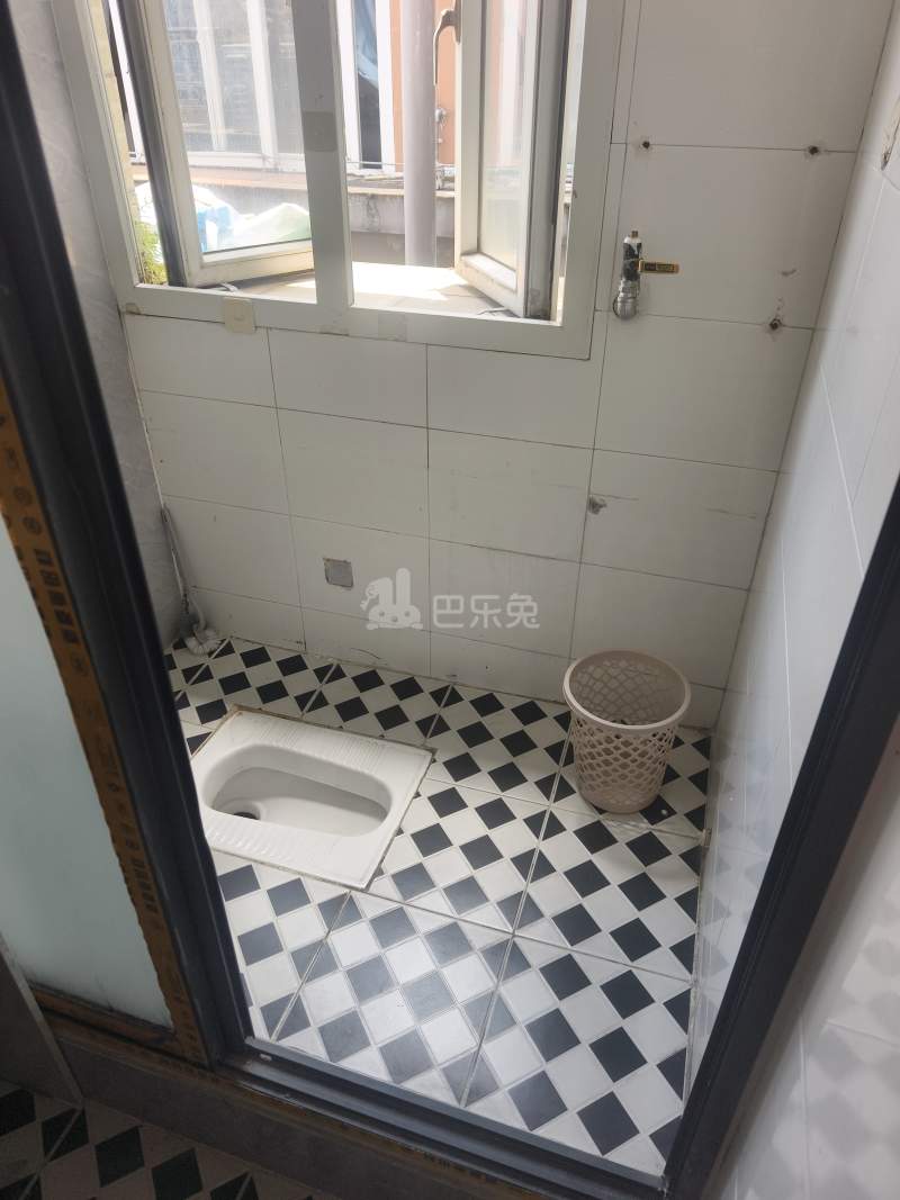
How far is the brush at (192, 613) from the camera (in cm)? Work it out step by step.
Edges: (160, 508), (217, 649)
Physical size across the view ≈ 37.4 cm
Size in pixels = √((217 - 160)² + (649 - 508)²) = 152 px
Focal length ≈ 800 px
Distance = focal length × physical size / size in pixels = 800 × 37.4 / 152 = 196.8 cm
